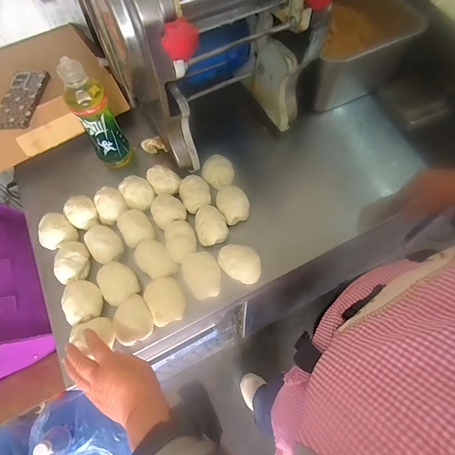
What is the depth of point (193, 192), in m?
0.577
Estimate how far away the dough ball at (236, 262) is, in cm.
52.8
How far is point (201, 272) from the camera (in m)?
0.500
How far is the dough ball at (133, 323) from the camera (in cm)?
49.2
